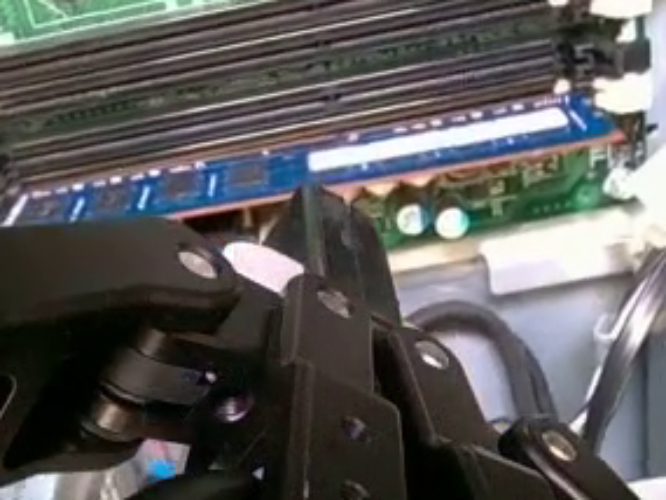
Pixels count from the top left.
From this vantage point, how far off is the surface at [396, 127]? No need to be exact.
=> 8 in
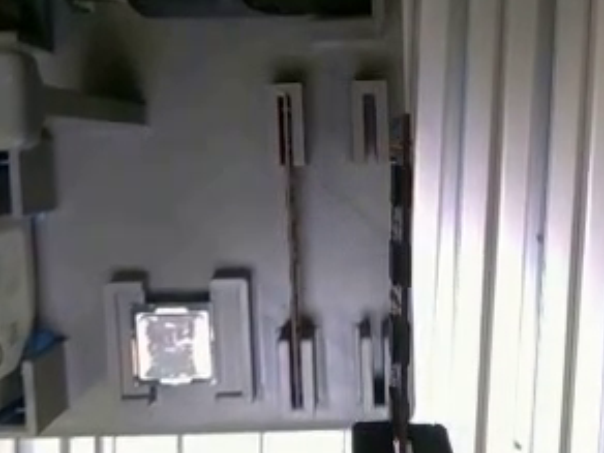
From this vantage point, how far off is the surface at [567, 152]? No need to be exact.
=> 14 in
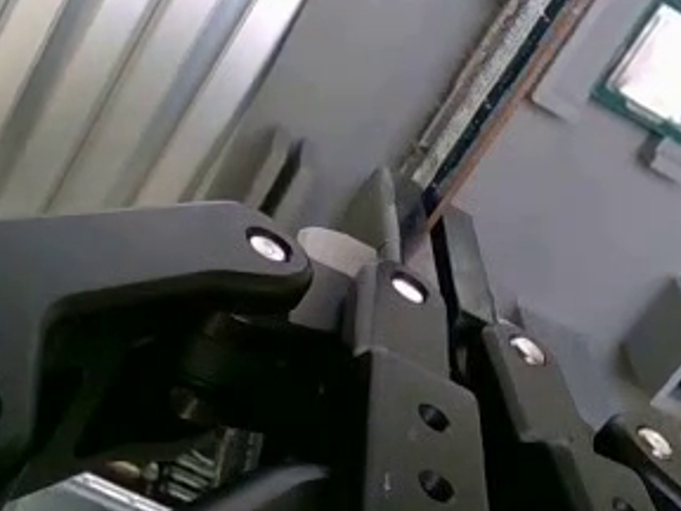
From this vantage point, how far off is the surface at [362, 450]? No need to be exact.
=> 3 in
